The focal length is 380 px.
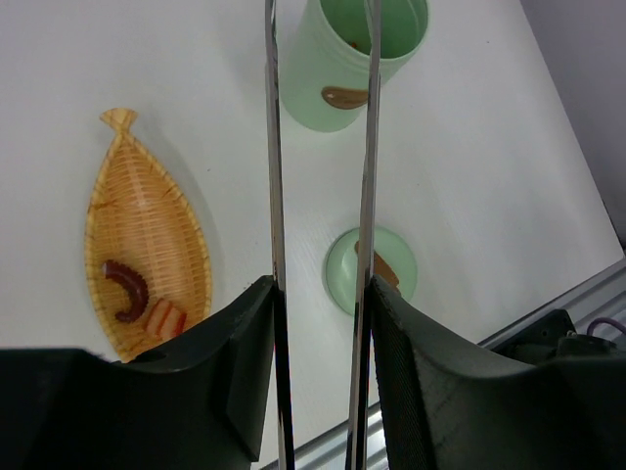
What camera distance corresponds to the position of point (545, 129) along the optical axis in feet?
1.811

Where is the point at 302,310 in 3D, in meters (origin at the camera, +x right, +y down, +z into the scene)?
(-0.017, 0.083, 0.422)

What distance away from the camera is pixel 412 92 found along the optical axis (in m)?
0.496

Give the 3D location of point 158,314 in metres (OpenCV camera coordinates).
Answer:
(-0.152, 0.076, 0.363)

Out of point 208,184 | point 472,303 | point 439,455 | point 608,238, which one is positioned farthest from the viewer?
point 608,238

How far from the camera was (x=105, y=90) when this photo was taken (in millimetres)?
392

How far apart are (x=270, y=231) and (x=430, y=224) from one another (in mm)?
203

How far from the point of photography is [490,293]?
1.615ft

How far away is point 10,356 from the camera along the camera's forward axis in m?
0.035

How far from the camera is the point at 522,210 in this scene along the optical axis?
0.522m

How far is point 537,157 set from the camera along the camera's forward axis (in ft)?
1.775

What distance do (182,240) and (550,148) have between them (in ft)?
1.704

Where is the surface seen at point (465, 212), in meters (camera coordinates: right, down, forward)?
(0.191, -0.029, 0.496)

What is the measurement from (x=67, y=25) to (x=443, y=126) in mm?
445

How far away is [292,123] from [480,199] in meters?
0.265

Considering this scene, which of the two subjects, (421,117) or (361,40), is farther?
(421,117)

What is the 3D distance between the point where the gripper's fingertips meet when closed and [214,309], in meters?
0.276

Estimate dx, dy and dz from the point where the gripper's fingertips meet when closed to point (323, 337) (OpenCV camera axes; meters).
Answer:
(0.005, 0.094, 0.275)

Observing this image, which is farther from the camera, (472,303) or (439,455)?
(472,303)

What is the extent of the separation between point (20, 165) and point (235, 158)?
8.06 inches

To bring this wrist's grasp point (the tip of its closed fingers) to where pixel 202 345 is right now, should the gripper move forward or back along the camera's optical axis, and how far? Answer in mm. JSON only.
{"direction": "back", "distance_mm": 66}

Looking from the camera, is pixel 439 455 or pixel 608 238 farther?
pixel 608 238

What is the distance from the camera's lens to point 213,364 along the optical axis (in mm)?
70

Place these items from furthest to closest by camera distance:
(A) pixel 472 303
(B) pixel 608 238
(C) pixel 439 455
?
1. (B) pixel 608 238
2. (A) pixel 472 303
3. (C) pixel 439 455

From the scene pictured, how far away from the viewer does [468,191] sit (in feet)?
1.644

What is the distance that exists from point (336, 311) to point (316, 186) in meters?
0.145

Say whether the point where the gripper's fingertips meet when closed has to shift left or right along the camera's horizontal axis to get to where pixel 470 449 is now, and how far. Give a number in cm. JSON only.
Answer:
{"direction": "right", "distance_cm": 2.1}
